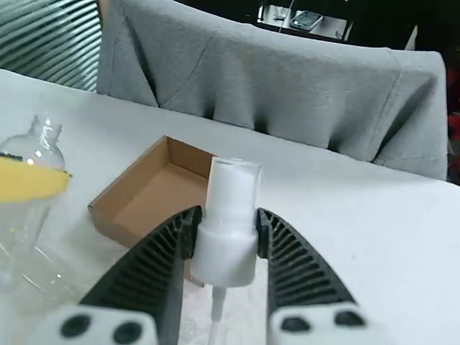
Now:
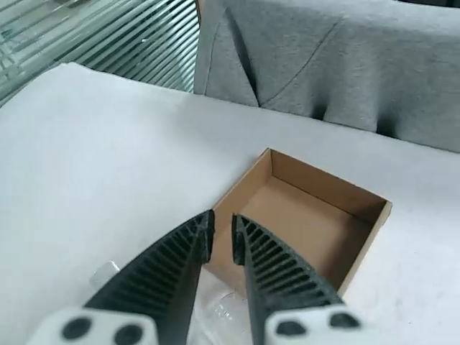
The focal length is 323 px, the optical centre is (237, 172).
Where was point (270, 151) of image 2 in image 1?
[167, 138]
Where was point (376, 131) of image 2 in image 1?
[254, 129]
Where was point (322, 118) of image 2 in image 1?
[212, 117]
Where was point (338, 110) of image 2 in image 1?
[223, 110]
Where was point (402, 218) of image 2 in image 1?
[268, 191]
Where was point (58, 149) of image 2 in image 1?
out of view
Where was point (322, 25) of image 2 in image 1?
[204, 38]
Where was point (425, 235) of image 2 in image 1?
[283, 202]
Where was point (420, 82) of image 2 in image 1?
[277, 87]
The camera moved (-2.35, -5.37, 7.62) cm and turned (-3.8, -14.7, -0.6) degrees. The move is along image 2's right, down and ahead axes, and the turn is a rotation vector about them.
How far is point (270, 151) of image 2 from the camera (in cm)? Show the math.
Match in image 1: (167, 138)
Lens distortion: small
Without the rotation = (167, 138) rotated by (3.8, 14.7, 0.6) degrees = (251, 117)
Shift in y = 117 - 151 = -34 px
Pixels from centre = 117 - 172 = -55 px
Depth = (focal length * move down - pixels from centre * move ahead) / shift = (323 * (-5.37) - (-55) * 7.62) / (-34) = (-1734.51 - (-419.1)) / (-34) = -1315.41 / (-34) = 38.7 cm
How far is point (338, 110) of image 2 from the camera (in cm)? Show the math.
Match in image 1: (223, 110)
Lens distortion: small
Without the rotation = (223, 110) rotated by (3.8, 14.7, 0.6) degrees = (308, 86)
Shift in x = 308 - 338 = -30 px
Pixels from centre = 308 - 237 = 71 px
Depth = (focal length * move right - pixels from centre * move ahead) / shift = (323 * (-2.35) - 71 * 7.62) / (-30) = (-759.05 - 541.02) / (-30) = -1300.07 / (-30) = 43.3 cm
